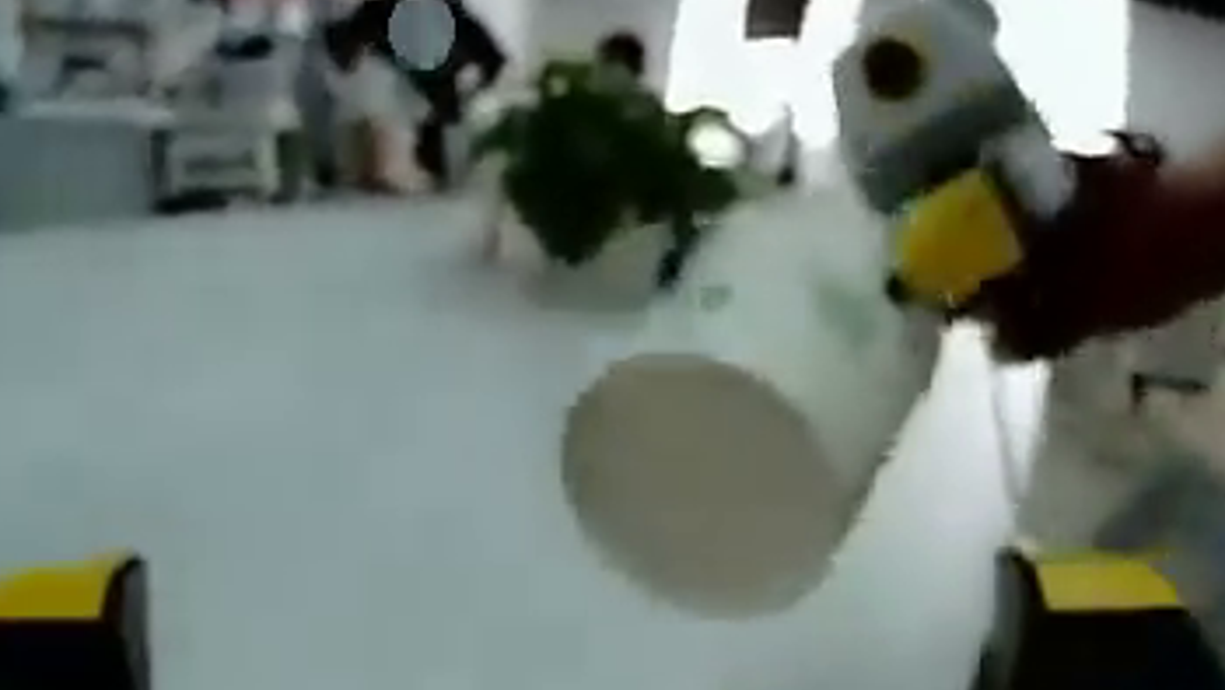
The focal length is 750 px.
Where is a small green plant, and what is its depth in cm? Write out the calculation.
Position in the image: (603, 162)
Edge pixels: (529, 227), (668, 109)
Apparent size = sqrt((668 - 529)^2 + (227 - 109)^2) = 182 px
Real size: about 22.7 cm
Depth = focal length * real size / apparent size = 750 * 22.7 / 182 = 93.5 cm
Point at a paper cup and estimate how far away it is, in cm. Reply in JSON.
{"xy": [729, 443], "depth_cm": 11.9}
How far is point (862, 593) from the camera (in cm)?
39.3
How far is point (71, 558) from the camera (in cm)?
31.8
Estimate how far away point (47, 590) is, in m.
0.077
